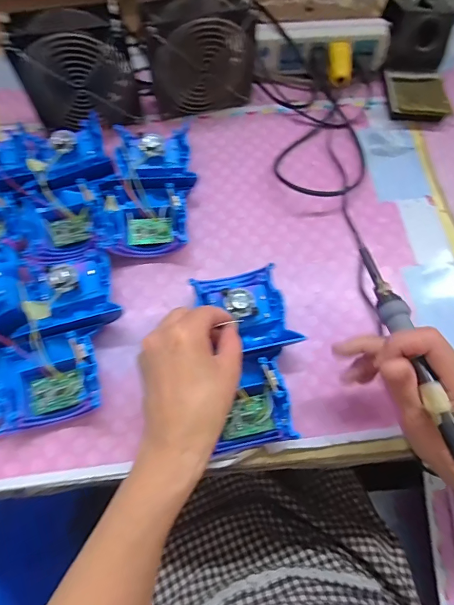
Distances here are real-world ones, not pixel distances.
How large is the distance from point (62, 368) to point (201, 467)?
0.161 metres

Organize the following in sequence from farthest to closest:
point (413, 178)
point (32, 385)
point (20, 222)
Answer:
point (413, 178)
point (20, 222)
point (32, 385)

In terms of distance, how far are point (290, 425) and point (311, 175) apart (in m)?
0.281

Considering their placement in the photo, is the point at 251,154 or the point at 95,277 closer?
the point at 95,277

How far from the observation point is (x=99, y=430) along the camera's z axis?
0.352 meters

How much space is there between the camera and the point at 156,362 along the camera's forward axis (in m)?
0.279

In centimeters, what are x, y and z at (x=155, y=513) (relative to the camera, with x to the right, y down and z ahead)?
(-4.5, 13.4, 25.4)

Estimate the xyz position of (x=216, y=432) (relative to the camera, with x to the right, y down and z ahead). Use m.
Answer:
(-0.007, 0.089, 0.274)

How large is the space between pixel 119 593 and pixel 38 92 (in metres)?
0.461

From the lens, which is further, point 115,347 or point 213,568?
point 213,568

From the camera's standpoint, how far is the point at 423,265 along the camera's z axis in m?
0.415

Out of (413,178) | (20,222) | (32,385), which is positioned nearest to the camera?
(32,385)

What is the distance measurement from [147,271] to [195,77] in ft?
0.757

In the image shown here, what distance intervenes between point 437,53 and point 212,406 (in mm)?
489

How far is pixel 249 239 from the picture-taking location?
42.4 cm

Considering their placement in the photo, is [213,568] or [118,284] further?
[213,568]

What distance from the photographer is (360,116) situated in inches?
19.11

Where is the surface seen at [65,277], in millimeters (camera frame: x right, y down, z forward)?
(-146, -23, 359)

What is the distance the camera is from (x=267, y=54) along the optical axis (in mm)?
485

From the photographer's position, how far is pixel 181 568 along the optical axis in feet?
1.524

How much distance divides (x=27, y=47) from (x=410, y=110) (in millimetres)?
431

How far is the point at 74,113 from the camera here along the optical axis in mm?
449

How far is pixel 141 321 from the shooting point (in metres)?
0.387
